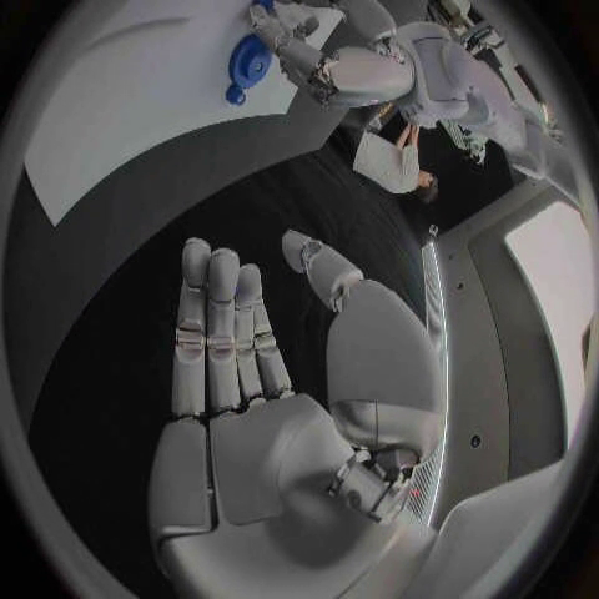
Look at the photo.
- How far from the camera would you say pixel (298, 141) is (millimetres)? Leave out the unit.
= 455
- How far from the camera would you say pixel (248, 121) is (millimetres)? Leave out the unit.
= 223
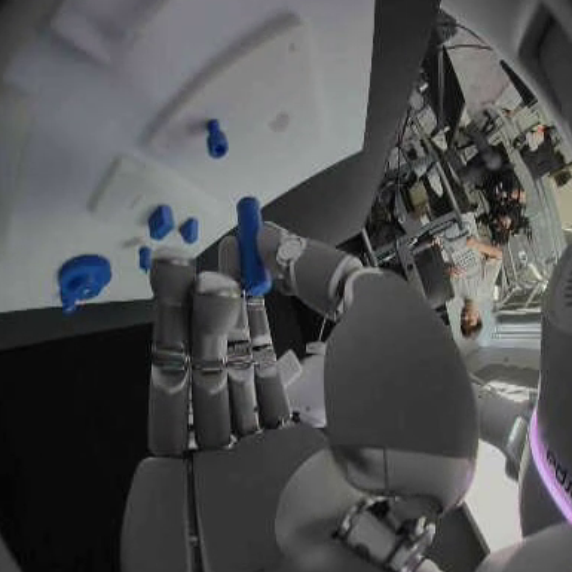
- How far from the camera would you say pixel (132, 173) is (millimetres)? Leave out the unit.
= 114
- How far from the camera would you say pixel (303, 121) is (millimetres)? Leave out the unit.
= 150
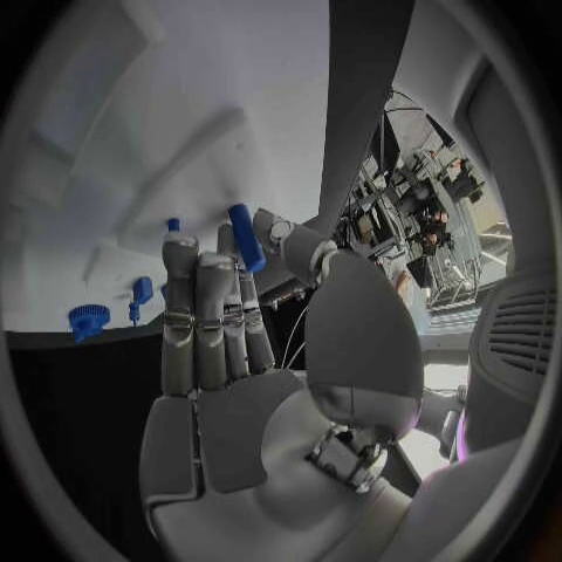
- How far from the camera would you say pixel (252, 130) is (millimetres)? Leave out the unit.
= 73
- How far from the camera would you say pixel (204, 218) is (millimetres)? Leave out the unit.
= 114
